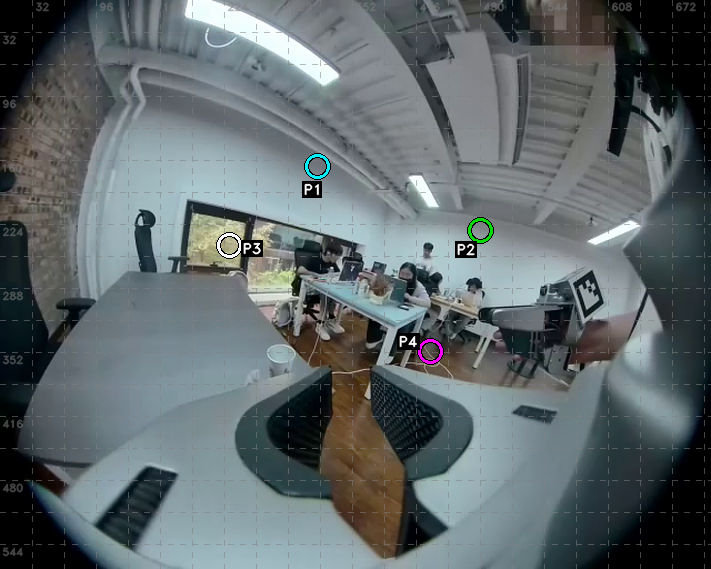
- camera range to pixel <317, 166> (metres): 2.46
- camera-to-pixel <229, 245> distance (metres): 2.01
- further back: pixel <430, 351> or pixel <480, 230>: pixel <480, 230>
